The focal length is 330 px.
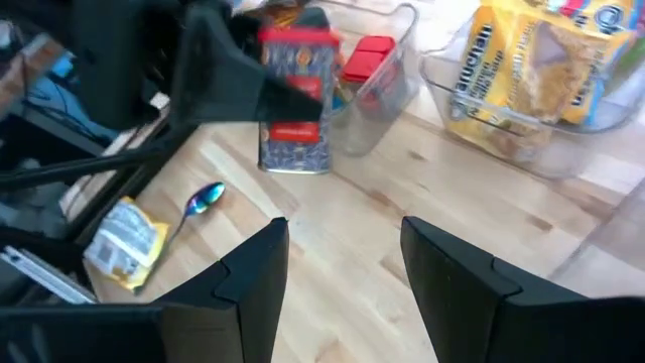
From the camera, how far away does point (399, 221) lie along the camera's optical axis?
14.49 inches

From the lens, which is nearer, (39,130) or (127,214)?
(127,214)

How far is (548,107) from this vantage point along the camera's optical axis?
28.2 centimetres

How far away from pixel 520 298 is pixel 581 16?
1.206ft

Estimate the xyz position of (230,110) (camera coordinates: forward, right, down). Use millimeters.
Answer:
(182, -50, -38)

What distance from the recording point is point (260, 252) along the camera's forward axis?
8.1 centimetres

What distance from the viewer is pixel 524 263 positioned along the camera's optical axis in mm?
303

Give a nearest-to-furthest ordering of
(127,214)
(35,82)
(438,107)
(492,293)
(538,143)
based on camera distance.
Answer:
1. (492,293)
2. (538,143)
3. (438,107)
4. (127,214)
5. (35,82)

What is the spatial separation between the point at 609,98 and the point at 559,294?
38.3 centimetres

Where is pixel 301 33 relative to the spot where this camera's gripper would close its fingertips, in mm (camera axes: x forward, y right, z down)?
(69, -21, -98)

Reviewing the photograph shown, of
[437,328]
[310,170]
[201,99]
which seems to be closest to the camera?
[437,328]

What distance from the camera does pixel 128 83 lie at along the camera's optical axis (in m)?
0.139

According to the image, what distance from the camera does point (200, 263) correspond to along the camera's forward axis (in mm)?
455

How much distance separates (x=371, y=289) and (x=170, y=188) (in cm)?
37.9

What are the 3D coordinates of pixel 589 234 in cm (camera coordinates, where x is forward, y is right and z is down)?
(29.3, 24.1, 5.0)

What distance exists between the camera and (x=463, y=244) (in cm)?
8.7

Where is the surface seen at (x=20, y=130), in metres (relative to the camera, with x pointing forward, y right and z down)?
(1.309, -1.207, -0.195)

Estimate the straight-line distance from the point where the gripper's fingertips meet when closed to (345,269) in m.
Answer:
0.274

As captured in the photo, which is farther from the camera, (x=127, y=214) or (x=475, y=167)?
(x=127, y=214)

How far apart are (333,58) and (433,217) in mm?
233

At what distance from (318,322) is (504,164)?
26.1cm

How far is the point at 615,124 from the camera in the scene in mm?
322

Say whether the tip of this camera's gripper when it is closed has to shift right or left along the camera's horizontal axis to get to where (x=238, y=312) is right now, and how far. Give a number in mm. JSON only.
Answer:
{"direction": "left", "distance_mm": 26}

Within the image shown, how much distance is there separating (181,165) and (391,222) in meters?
0.378

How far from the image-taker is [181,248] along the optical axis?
481 millimetres

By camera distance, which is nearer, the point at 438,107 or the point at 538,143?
the point at 538,143

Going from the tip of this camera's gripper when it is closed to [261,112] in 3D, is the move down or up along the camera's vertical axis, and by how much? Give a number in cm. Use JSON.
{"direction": "up", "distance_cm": 5.6}
